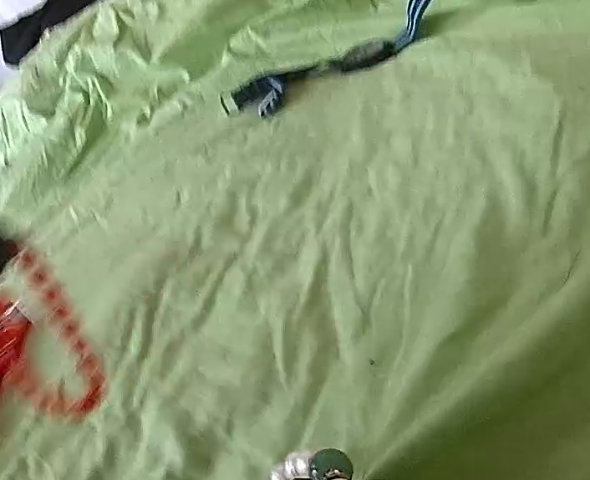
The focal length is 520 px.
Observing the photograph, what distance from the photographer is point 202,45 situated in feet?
1.801

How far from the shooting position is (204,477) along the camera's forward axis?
0.572 feet

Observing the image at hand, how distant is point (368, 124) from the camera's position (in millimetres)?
316

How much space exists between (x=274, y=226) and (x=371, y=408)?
0.141 metres

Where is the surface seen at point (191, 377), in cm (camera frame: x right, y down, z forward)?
(-4.7, 6.0, 22.2)

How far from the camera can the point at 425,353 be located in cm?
16.4

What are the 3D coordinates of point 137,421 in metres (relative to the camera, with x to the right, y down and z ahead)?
(-0.075, 0.081, 0.220)

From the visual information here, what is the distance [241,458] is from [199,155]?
287 mm

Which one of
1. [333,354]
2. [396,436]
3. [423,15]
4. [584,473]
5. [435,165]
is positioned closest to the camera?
[584,473]

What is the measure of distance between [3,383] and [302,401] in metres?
0.274

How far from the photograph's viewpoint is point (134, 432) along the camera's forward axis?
0.706 ft

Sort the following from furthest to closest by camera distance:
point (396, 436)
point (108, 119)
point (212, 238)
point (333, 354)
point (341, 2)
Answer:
point (108, 119)
point (341, 2)
point (212, 238)
point (333, 354)
point (396, 436)

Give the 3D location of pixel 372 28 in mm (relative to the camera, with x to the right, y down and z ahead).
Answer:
(65, -195, 436)

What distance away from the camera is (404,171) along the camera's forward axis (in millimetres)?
256

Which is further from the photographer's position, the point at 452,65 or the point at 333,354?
the point at 452,65

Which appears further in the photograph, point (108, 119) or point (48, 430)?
point (108, 119)

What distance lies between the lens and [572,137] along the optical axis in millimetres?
204

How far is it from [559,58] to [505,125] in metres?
0.071

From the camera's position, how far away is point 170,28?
56.1cm

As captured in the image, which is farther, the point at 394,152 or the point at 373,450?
the point at 394,152

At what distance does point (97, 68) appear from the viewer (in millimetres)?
625

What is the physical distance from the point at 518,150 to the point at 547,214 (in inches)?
1.85

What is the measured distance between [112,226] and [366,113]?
8.80 inches
